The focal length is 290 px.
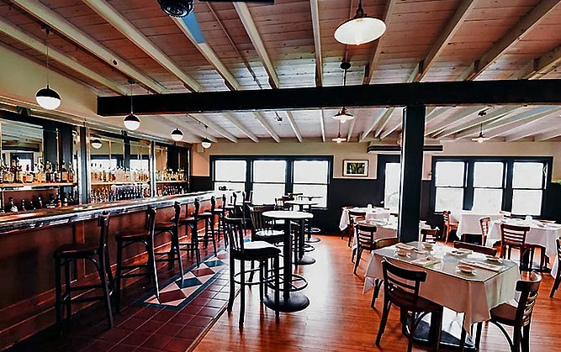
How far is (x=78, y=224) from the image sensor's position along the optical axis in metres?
3.19

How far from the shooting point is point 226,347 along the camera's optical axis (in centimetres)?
259

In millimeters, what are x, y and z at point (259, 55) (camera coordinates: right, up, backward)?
(-232, 1305, -3191)

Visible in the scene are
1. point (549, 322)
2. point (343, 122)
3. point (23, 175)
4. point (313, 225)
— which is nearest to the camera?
point (549, 322)

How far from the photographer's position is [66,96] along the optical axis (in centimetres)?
432

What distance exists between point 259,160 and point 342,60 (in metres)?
5.27

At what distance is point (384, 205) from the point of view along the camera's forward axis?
807cm

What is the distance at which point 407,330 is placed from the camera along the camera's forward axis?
115 inches

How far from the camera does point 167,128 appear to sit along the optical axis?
23.6 ft

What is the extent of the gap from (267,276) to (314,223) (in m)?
4.65

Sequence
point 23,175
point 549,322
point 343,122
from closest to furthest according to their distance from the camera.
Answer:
point 549,322
point 23,175
point 343,122

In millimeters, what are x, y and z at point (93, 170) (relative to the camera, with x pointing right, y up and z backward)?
(-3476, 93, -5352)

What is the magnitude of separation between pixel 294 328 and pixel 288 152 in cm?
588

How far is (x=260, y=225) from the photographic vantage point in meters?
5.29

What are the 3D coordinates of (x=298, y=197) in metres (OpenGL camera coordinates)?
(0.42, -0.54, -7.21)

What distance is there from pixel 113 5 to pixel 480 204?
28.5ft

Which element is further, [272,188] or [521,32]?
[272,188]

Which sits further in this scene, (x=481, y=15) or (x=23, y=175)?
(x=23, y=175)

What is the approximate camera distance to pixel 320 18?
272 cm

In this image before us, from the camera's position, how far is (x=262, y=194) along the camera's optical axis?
28.4 feet

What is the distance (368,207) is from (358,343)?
4448mm

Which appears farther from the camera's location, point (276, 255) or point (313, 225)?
point (313, 225)

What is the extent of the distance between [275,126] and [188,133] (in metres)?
2.52
